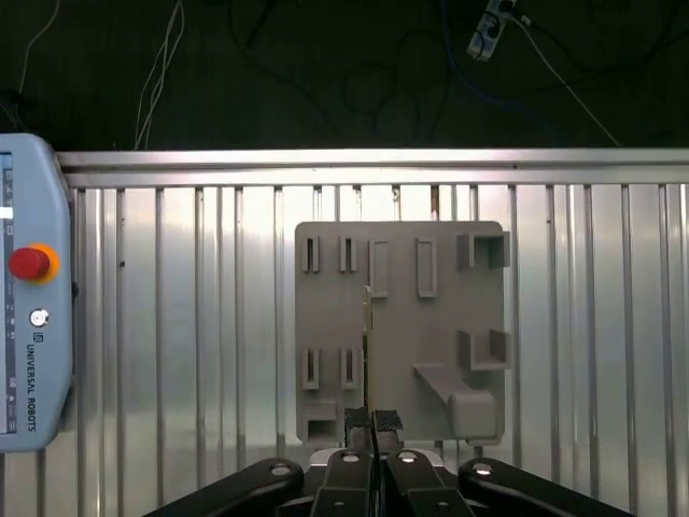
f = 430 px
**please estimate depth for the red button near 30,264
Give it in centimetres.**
37.2cm

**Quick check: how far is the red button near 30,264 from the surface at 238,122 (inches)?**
39.2in

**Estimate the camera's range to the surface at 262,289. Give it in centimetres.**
42.9cm

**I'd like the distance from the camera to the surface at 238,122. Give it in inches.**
50.0in

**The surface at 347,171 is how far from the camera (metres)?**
0.436m

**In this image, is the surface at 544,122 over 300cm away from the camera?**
nope

